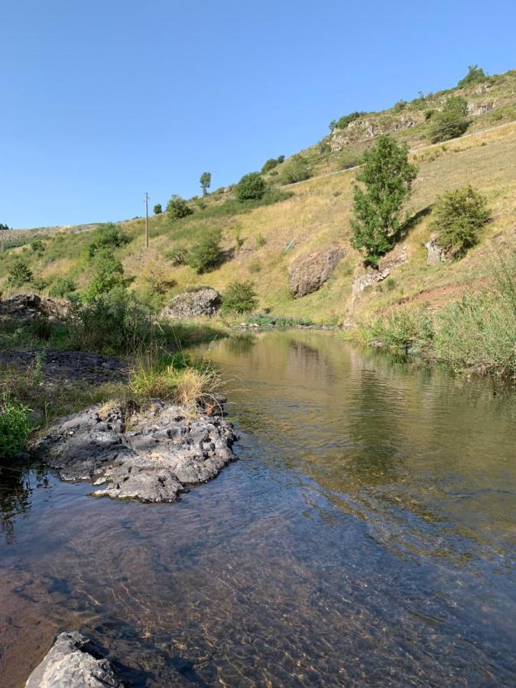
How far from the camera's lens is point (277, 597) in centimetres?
343

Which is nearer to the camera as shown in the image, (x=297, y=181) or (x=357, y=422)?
(x=357, y=422)

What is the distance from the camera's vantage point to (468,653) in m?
2.90

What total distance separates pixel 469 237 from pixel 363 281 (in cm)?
826

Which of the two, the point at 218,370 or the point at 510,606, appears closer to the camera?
the point at 510,606

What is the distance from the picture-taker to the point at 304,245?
46.5 metres

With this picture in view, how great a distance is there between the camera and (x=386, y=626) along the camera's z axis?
3125 mm

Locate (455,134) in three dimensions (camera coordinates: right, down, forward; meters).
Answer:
(23.42, -24.91, 57.75)

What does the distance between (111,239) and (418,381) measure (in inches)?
2261

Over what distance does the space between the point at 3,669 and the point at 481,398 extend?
999cm

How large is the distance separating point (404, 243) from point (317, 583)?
3265 cm

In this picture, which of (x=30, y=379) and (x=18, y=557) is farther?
(x=30, y=379)

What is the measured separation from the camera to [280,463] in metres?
6.34

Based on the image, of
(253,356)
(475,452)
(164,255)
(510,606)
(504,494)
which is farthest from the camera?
(164,255)

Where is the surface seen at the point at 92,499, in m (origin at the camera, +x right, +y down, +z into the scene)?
(-1.69, 1.60, 4.99)

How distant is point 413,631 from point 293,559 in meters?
1.11

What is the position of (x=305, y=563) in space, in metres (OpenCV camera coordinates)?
(0.38, 1.75, 3.89)

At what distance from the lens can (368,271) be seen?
34.6m

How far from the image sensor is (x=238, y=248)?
5325cm

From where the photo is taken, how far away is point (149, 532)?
430 centimetres

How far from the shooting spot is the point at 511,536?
4.36m

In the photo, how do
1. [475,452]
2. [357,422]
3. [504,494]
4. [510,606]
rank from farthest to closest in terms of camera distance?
[357,422] > [475,452] > [504,494] > [510,606]

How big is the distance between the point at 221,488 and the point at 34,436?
8.91ft
